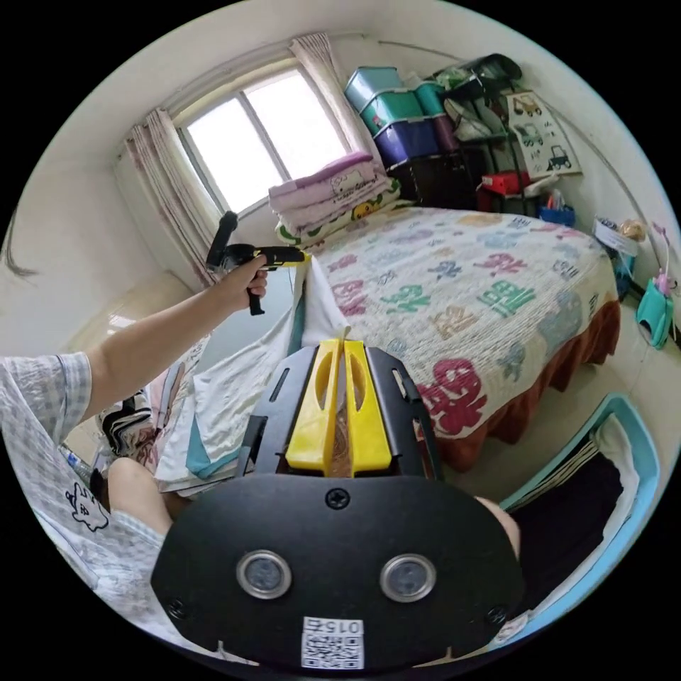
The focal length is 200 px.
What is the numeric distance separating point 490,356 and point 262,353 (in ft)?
1.785

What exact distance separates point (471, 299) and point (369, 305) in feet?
0.857

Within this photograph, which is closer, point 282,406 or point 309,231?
point 282,406

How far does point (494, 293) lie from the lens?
0.365m

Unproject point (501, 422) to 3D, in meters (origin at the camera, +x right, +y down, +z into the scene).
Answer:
(0.366, 0.176, 0.344)

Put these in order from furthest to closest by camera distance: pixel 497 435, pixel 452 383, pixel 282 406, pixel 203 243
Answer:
pixel 203 243 > pixel 497 435 > pixel 452 383 > pixel 282 406

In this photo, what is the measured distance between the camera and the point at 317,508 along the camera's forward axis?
4.2 centimetres

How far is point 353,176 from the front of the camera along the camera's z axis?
119.0 centimetres

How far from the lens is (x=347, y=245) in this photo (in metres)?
1.072

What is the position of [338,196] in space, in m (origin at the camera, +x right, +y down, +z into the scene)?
(-0.010, -1.140, 1.286)

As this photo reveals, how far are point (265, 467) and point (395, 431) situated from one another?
0.047 metres

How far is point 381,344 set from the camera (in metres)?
0.412

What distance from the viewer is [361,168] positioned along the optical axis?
1151 mm

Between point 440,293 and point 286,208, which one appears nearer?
point 440,293

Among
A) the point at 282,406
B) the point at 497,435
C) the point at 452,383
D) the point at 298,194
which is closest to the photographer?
the point at 282,406

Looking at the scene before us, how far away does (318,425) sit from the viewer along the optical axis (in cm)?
7.0

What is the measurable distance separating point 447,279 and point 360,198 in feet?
4.197

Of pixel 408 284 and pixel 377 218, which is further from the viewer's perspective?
pixel 377 218

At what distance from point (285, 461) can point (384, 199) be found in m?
1.808

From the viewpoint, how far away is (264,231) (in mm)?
1923

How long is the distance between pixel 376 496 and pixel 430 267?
24.74 inches

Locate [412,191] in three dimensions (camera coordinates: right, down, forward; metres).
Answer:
(0.642, -1.351, 1.392)

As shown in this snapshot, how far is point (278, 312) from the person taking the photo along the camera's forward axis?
72.7 cm
